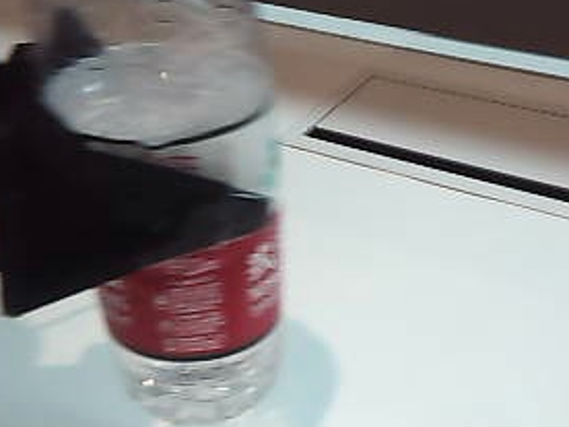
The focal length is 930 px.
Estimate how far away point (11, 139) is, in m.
0.263
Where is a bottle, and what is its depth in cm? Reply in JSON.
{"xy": [149, 42], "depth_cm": 26.3}
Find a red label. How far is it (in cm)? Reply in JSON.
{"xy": [201, 306], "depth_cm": 31.7}
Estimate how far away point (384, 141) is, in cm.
63.1
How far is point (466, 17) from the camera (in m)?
0.672
